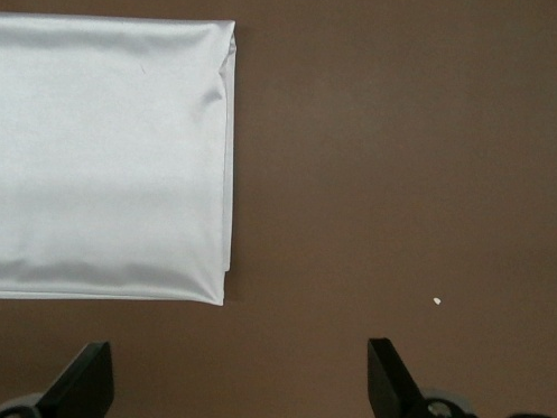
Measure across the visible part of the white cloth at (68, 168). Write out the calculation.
True span ≈ 34.6 cm
Opposite edges: (66, 297), (72, 17)
Apparent span = √((72 − 66)² + (297 − 17)²) = 280 px
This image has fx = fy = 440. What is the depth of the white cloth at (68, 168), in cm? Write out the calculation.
Depth = focal length × true span / apparent span = 440 × 34.6 / 280 = 54.4 cm
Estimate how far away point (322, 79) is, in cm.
54.5
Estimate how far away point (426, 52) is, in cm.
54.8
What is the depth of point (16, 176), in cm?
53.5
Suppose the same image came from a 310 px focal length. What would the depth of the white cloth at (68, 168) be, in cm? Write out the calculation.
Depth = focal length × true span / apparent span = 310 × 34.6 / 280 = 38.3 cm
